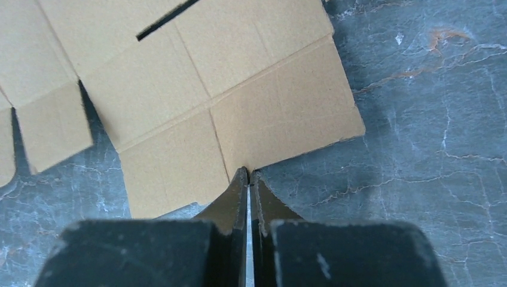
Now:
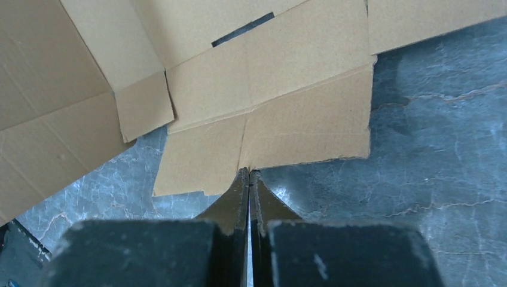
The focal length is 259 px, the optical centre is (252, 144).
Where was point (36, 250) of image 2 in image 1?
out of view
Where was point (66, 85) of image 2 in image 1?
out of view
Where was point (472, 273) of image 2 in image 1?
hidden
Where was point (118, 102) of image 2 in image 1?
[23, 120]
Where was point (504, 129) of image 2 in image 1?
[397, 117]
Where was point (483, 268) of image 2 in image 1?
hidden
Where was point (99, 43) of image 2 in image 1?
out of view
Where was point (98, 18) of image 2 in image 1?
out of view
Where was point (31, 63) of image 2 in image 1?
out of view
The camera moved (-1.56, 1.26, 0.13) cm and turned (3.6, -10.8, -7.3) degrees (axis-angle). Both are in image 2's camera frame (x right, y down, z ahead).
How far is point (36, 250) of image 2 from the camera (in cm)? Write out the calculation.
Same point in image 1: out of view, so can't triangulate
Depth: about 32.6 cm
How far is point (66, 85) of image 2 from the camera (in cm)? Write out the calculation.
Same point in image 1: out of view, so can't triangulate
Depth: about 20.0 cm
